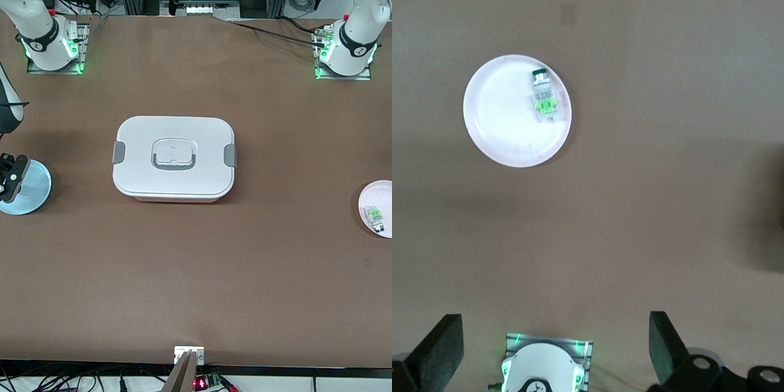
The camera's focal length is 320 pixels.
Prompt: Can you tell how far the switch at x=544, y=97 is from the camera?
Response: 20.2 inches.

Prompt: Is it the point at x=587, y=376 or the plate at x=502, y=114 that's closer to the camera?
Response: The plate at x=502, y=114.

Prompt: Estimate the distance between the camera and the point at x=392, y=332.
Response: 27.5 inches.

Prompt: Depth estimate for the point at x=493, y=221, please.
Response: 24.1 inches.

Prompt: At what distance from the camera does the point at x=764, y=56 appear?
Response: 20.4 inches.

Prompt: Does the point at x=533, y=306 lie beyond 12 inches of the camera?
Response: Yes.

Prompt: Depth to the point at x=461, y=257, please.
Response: 25.1 inches.

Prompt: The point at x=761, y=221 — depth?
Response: 23.9 inches.

